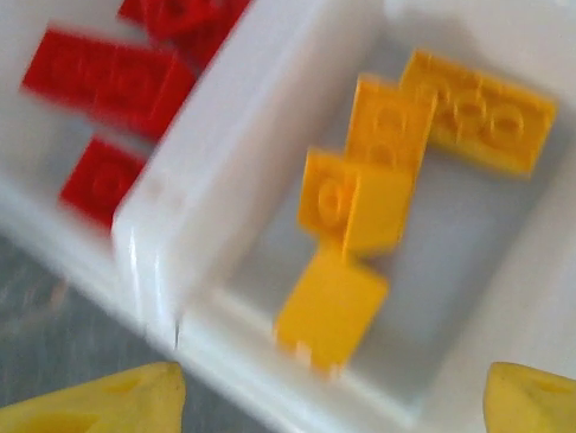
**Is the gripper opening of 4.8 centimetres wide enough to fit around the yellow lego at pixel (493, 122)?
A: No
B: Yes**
B

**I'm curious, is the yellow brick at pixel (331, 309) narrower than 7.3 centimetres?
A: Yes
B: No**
A

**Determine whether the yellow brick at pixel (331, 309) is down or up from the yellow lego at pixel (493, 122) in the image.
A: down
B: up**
A

